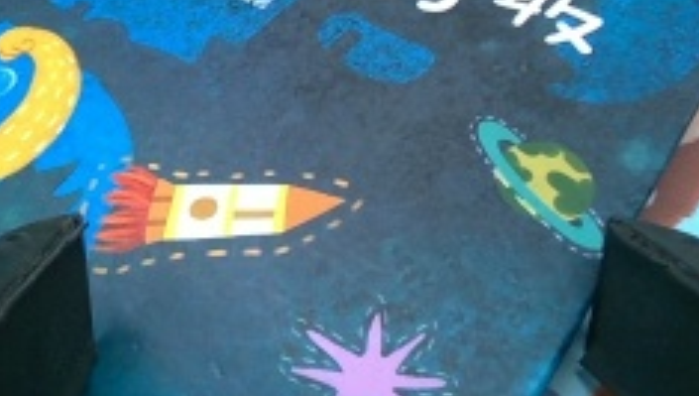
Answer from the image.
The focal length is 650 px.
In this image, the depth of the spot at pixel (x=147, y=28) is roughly 12.9 centimetres.
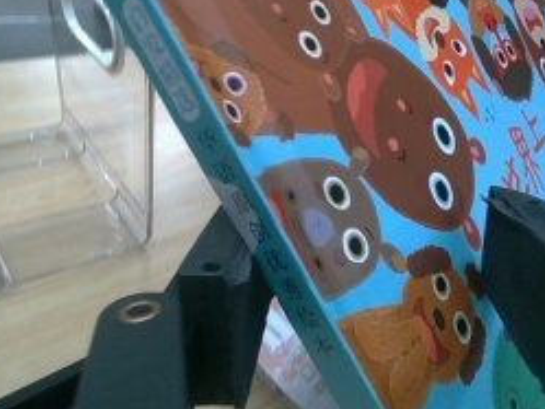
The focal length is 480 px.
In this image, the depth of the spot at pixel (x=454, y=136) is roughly 11.5 centimetres.
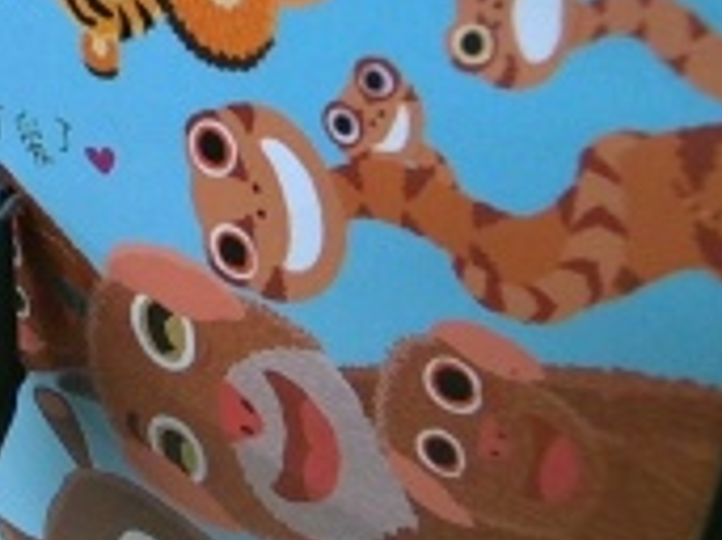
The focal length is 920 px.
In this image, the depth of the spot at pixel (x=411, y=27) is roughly 6.3 centimetres.
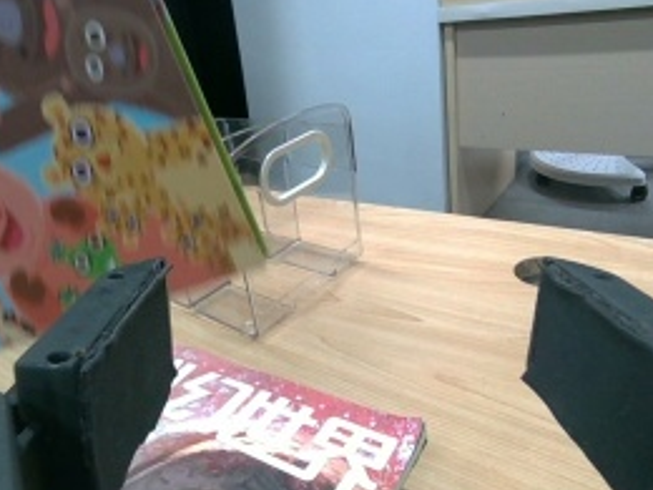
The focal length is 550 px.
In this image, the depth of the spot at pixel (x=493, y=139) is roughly 158.2 centimetres.
